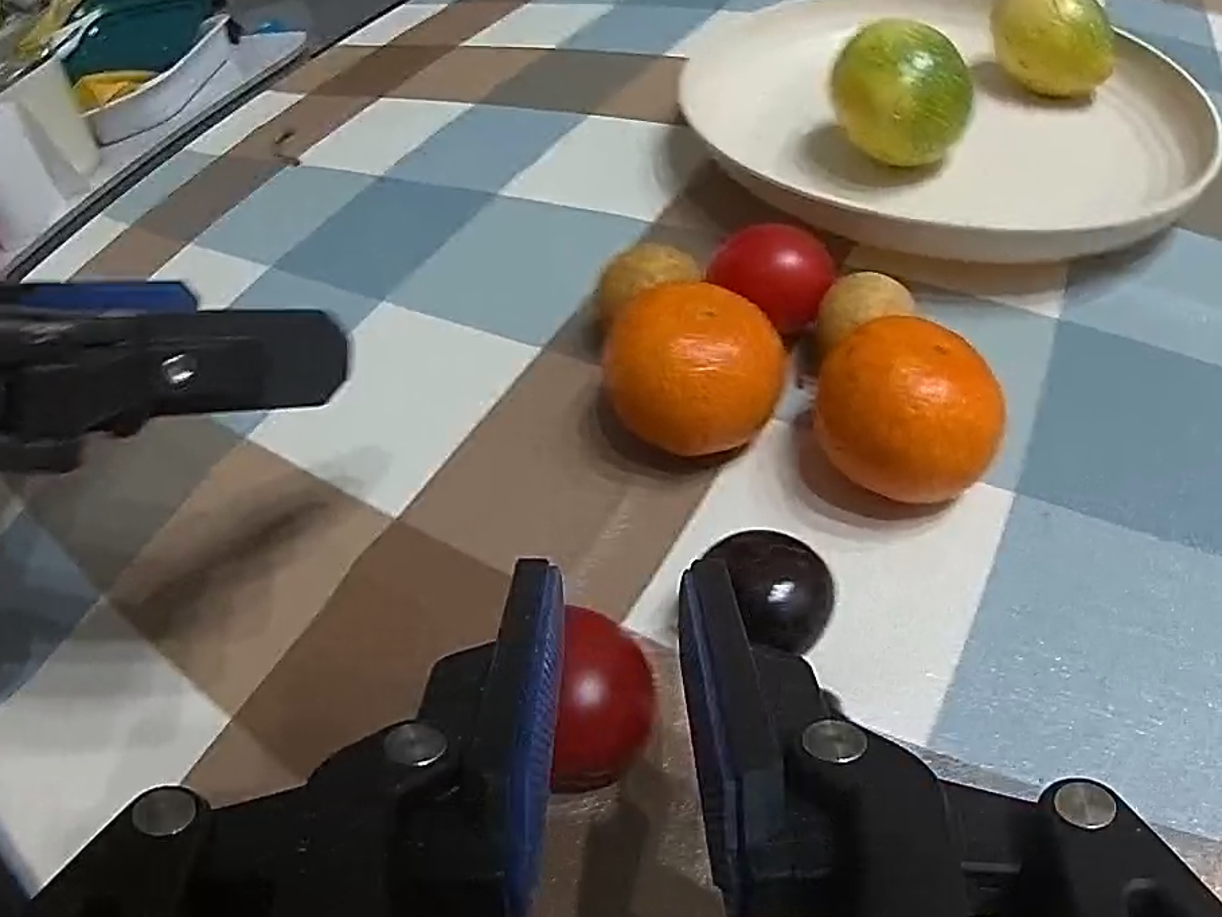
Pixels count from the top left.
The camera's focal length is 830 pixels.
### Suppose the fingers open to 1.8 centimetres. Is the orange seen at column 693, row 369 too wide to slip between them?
yep

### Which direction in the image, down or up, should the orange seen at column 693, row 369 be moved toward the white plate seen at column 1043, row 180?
up

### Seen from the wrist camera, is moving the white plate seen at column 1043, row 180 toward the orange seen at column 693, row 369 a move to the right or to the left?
left

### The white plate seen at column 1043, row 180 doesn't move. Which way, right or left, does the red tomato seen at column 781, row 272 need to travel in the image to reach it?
right

